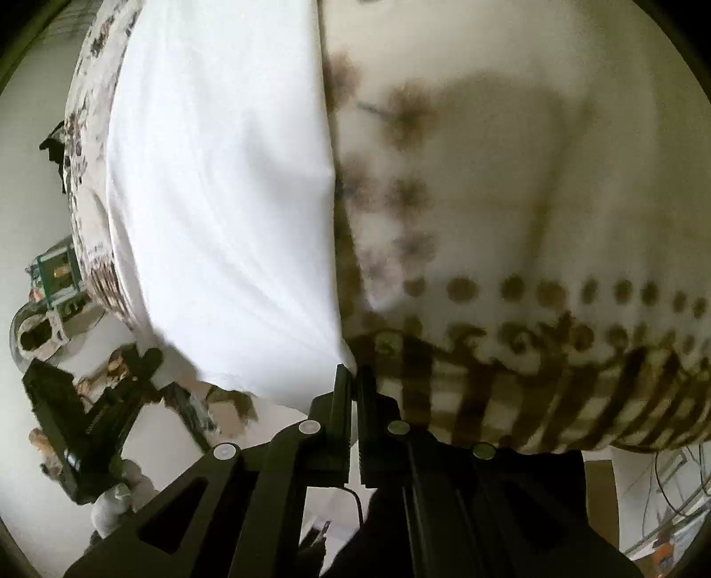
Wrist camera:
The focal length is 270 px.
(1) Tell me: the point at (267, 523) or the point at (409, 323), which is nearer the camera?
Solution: The point at (267, 523).
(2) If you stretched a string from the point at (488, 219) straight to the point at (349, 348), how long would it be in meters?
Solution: Approx. 0.084 m.
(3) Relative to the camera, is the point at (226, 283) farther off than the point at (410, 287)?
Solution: Yes.
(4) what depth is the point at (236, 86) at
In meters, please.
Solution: Approx. 0.085 m.
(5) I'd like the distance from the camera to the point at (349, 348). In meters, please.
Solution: Approx. 0.129 m.
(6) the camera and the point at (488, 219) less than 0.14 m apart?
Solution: Yes.
